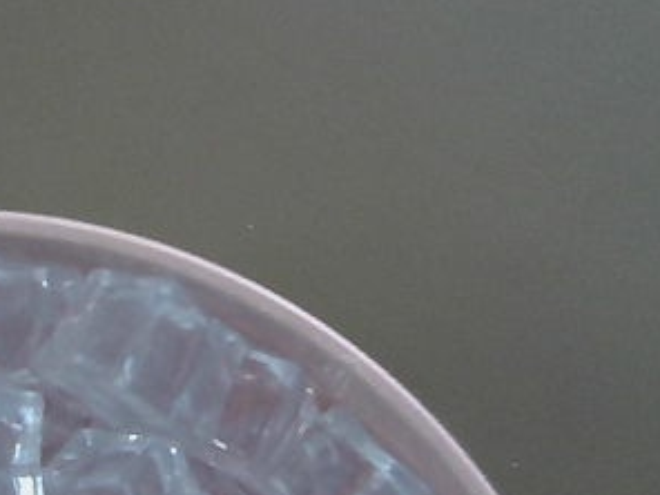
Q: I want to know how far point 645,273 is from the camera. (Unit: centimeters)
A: 26.7
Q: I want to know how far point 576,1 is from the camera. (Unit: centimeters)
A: 26.8
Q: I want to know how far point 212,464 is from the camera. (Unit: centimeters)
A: 18.3
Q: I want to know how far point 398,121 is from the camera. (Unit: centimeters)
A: 25.9
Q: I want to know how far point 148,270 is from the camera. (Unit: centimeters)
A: 15.6
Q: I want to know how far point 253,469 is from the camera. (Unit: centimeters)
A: 18.3
